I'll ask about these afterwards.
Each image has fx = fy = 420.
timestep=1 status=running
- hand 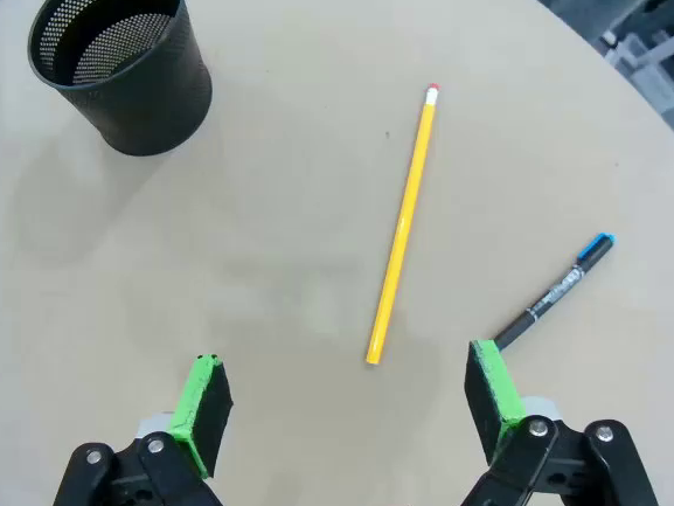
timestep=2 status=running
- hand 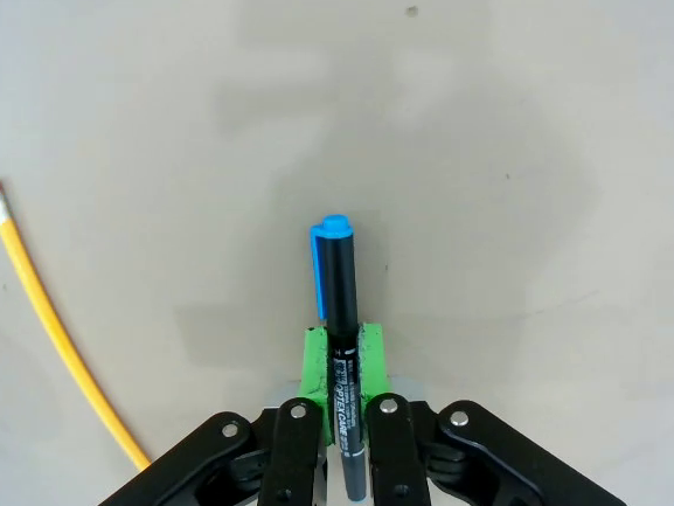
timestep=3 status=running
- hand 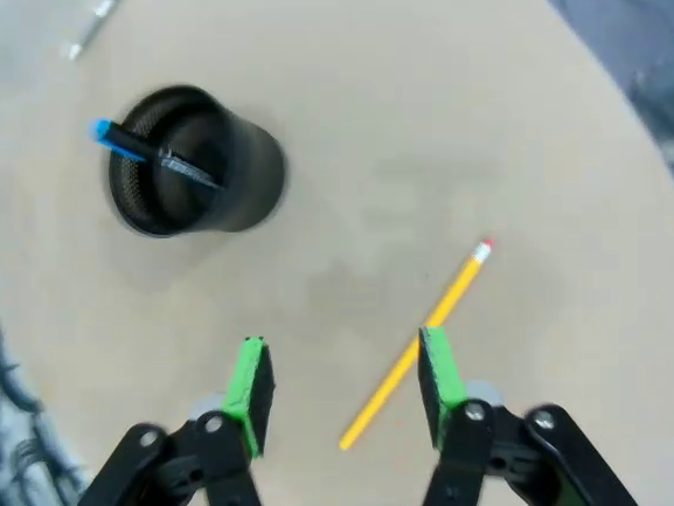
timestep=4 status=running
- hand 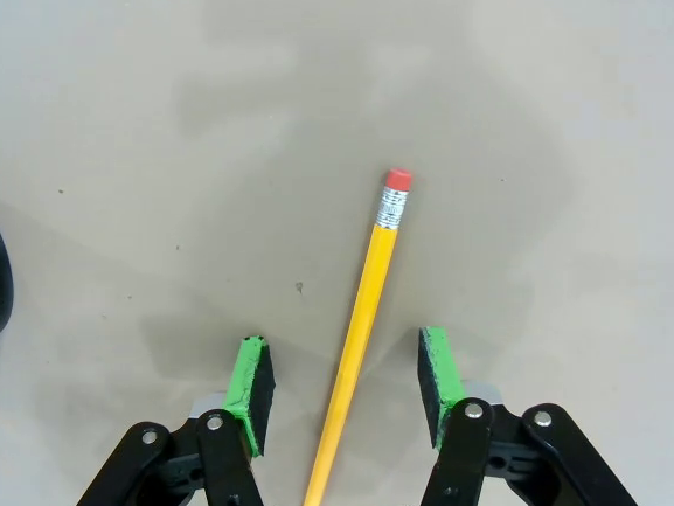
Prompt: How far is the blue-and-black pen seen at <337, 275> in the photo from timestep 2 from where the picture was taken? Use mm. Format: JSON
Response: {"value_mm": 131}

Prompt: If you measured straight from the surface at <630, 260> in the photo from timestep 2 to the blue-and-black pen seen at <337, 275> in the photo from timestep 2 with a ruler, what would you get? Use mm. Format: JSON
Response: {"value_mm": 120}

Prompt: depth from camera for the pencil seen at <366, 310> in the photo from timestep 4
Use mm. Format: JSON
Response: {"value_mm": 138}

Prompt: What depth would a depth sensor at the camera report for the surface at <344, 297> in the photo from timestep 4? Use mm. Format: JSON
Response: {"value_mm": 139}

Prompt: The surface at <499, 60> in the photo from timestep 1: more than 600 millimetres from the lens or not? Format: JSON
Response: {"value": false}

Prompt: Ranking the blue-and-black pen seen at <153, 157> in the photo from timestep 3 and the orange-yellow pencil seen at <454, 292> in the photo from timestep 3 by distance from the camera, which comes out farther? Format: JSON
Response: {"value": "orange-yellow pencil"}

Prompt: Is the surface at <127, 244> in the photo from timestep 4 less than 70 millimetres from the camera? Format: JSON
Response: {"value": false}

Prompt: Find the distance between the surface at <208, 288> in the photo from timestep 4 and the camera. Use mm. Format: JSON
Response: {"value_mm": 135}

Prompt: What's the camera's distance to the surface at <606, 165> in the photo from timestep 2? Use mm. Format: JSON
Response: {"value_mm": 129}

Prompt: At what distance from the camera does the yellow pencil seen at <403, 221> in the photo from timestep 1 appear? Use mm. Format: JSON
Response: {"value_mm": 253}

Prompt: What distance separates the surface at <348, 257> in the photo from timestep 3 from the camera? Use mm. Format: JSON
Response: {"value_mm": 291}

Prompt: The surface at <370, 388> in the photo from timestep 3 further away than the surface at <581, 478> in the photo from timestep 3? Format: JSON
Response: {"value": true}

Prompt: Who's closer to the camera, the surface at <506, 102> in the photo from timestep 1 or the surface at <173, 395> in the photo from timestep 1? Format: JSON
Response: {"value": "surface at <173, 395> in the photo from timestep 1"}

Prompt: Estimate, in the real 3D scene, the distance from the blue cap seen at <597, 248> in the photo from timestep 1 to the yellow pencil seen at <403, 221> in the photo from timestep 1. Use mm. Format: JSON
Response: {"value_mm": 149}

